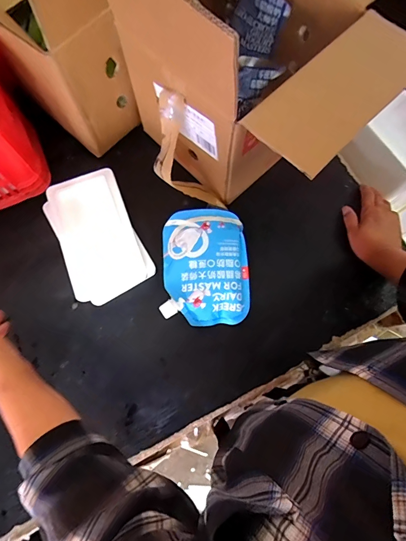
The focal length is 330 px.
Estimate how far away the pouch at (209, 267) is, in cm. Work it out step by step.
Edge pixels: (204, 208), (204, 327)
Physical size ≈ 21.1 cm
Size in the image = 327 - 208 = 119 px
Depth = focal length · physical size / size in the image = 330 · 21.1 / 119 = 58.5 cm
